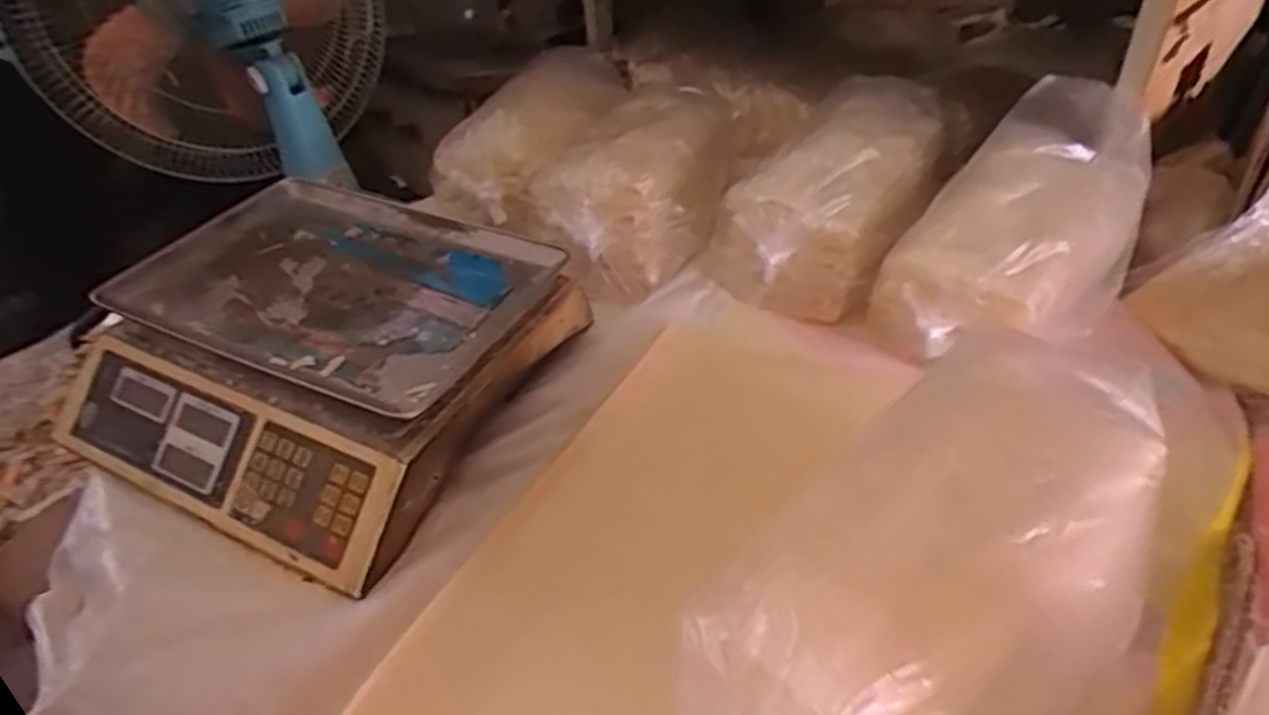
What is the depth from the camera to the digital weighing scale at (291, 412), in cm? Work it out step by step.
Opposite edges: (97, 287), (448, 474)
True size across the line of sight ≈ 33.1 cm
Apparent size = sqrt((448 - 97)^2 + (474 - 287)^2) = 398 px
Focal length ≈ 810 px
Distance from the camera = focal length * true size / apparent size = 810 * 33.1 / 398 = 67.4 cm
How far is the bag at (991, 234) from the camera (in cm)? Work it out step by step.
Opposite edges: (1128, 96), (910, 358)
True size across the line of sight ≈ 29.0 cm
Apparent size = sqrt((1128 - 910)^2 + (358 - 96)^2) = 341 px
Distance from the camera = focal length * true size / apparent size = 810 * 29.0 / 341 = 68.9 cm
